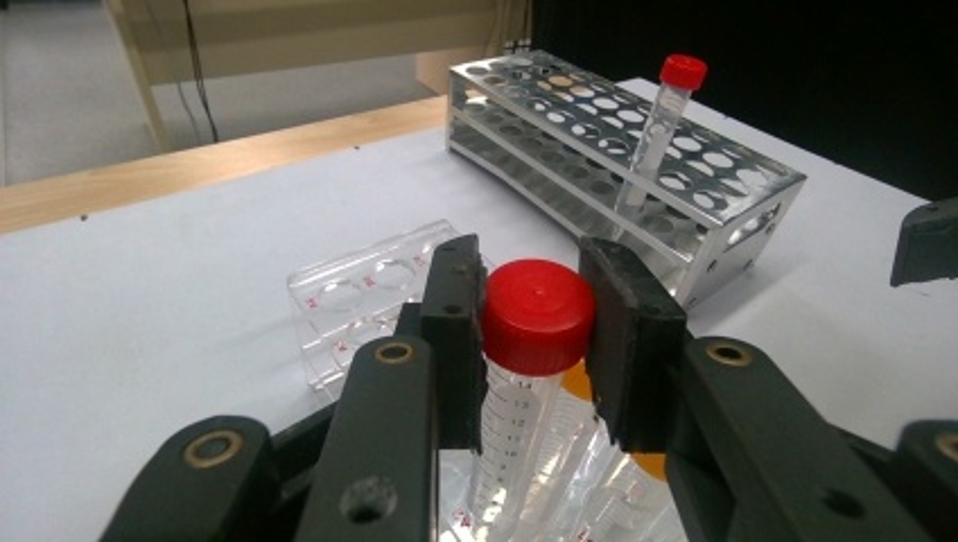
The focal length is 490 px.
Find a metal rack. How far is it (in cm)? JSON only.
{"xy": [543, 120], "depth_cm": 32.6}
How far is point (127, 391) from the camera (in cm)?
22.9
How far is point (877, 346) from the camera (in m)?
0.30
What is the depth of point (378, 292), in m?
0.20
